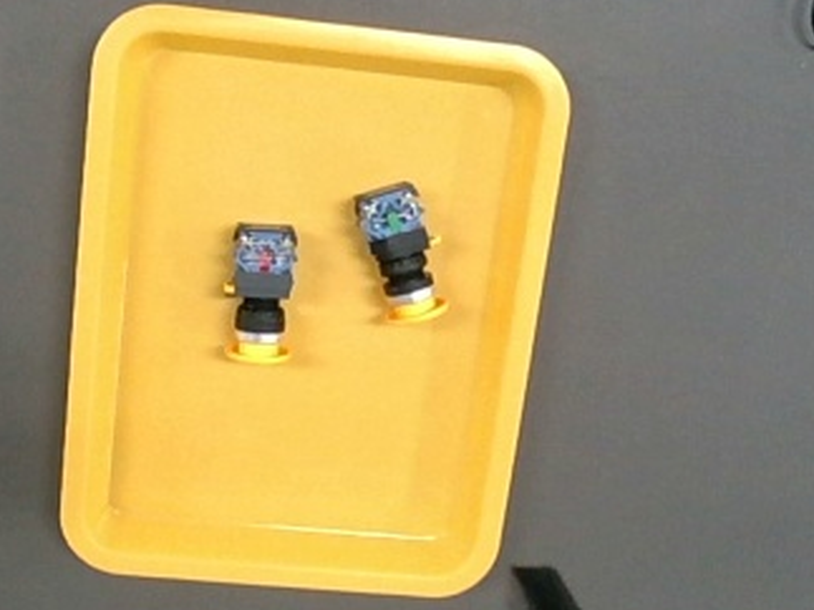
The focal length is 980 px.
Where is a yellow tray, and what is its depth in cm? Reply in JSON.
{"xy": [346, 467], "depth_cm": 60.9}
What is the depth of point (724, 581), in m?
0.64
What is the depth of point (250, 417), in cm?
59.9
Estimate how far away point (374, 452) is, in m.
0.61
